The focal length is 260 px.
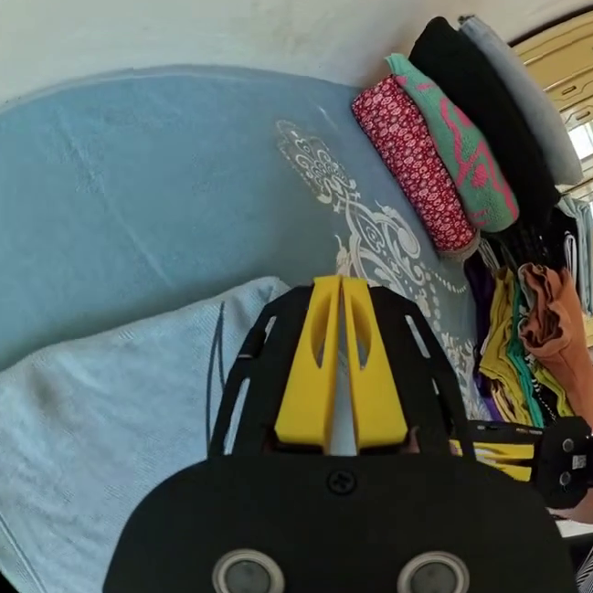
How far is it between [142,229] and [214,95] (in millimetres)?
197

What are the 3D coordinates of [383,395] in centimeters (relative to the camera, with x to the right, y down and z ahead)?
(2.5, 2.9, 6.9)

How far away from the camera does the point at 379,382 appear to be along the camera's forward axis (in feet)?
0.240

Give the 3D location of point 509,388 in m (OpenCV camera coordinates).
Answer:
(0.422, 0.195, 0.378)

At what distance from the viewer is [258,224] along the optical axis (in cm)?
22.2

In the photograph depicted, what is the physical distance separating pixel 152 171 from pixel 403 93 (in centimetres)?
42.5

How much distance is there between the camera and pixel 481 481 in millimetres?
39

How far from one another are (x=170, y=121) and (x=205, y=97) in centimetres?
6.8

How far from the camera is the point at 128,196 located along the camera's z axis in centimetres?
16.0

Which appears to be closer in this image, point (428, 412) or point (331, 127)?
point (428, 412)

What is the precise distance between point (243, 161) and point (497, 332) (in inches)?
21.39

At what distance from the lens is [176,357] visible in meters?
0.146

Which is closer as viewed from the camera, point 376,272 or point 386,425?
point 386,425

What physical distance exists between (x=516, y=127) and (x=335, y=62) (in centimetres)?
37.0

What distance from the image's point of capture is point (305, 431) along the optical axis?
0.213 ft

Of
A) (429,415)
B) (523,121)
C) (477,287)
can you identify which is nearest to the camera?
(429,415)

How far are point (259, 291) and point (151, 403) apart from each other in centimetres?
10.4

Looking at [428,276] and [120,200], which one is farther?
[428,276]

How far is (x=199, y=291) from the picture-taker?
0.571 feet

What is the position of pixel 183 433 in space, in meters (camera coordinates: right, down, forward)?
(-0.070, 0.080, 0.134)

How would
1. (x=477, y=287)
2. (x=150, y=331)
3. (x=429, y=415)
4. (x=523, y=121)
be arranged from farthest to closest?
(x=477, y=287)
(x=523, y=121)
(x=150, y=331)
(x=429, y=415)

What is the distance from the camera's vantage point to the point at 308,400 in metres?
0.072

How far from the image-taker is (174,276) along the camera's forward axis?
167mm
